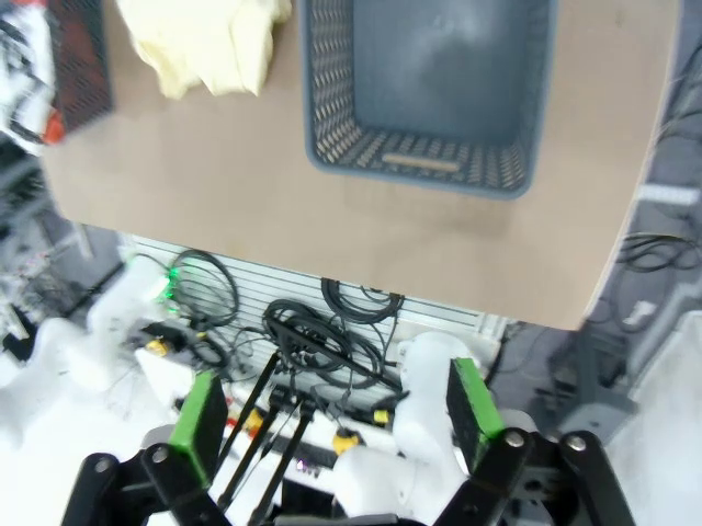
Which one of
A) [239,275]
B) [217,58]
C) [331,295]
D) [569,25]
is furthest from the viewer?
[239,275]

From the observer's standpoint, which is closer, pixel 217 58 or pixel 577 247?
pixel 217 58

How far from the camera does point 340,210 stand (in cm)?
57.7

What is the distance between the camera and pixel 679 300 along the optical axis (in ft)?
4.252

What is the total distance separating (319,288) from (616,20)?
757 millimetres

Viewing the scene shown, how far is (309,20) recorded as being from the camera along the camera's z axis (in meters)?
0.317

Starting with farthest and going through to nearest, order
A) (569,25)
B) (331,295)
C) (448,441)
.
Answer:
(331,295) > (448,441) > (569,25)

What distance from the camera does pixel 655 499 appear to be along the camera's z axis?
1.011m

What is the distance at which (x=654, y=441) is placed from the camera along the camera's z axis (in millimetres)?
1189

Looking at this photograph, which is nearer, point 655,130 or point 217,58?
point 655,130

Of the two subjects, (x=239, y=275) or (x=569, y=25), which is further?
(x=239, y=275)

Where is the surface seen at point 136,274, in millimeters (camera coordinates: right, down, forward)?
(-598, 4, 1005)

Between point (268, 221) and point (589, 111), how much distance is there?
49.4cm

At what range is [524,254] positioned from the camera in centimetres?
51.6

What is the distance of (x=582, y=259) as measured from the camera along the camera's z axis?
486 mm

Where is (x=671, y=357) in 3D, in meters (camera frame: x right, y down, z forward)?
(1.380, 0.365, 1.288)

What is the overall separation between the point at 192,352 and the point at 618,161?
48.93 inches

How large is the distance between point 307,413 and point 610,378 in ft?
4.601

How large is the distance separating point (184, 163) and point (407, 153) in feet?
1.302

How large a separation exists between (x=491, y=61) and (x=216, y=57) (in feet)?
1.101

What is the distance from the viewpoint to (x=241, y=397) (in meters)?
1.191

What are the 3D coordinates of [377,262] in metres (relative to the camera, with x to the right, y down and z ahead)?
(0.041, -0.016, 0.610)

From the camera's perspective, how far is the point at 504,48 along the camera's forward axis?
36.9cm
